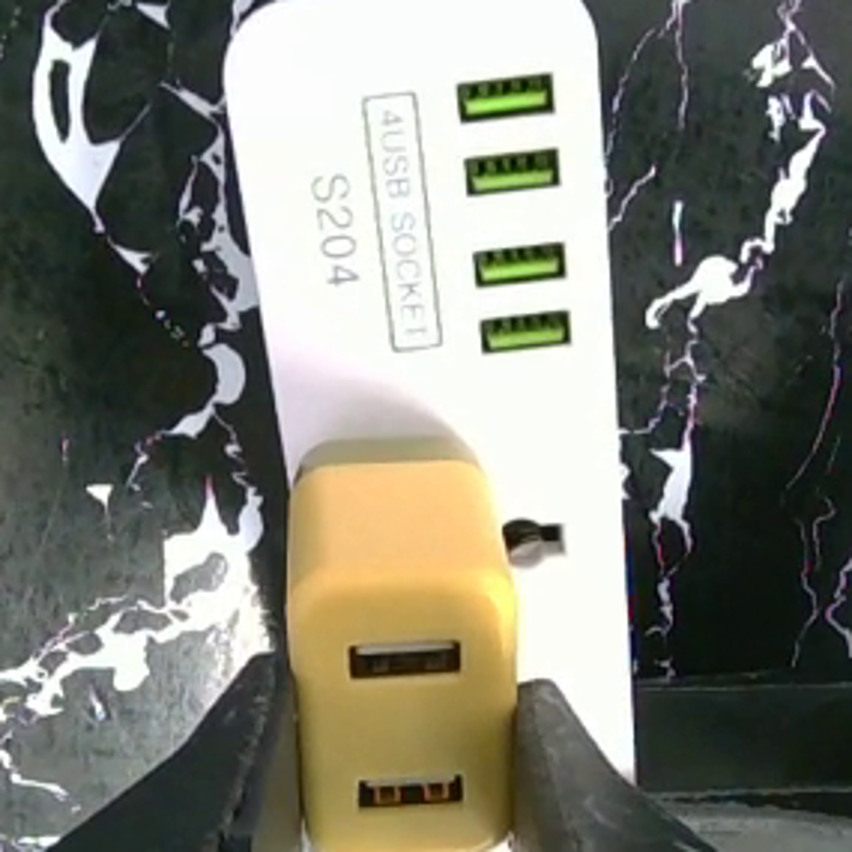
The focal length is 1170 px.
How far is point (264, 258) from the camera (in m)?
0.161
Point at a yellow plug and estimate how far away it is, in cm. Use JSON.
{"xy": [405, 617], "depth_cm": 12.7}
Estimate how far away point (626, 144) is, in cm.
20.5
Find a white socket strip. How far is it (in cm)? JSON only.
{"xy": [426, 315], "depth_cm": 16.5}
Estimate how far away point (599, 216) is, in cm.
16.4
